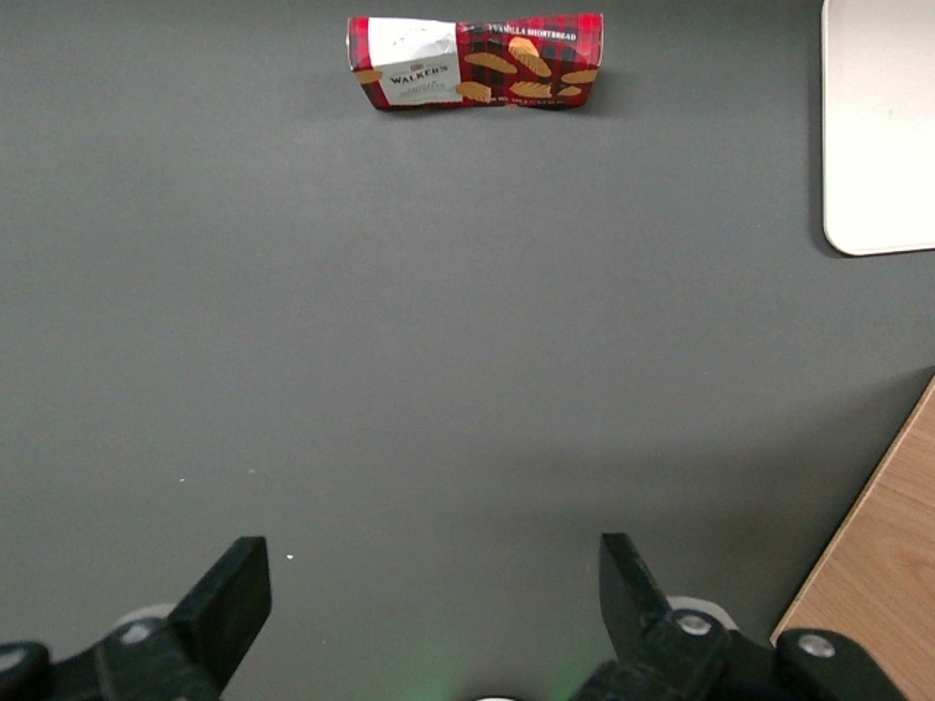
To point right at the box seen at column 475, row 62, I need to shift 1.7 cm to the right and 24.2 cm up.
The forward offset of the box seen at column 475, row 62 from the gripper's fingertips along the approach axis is 34.5 cm.
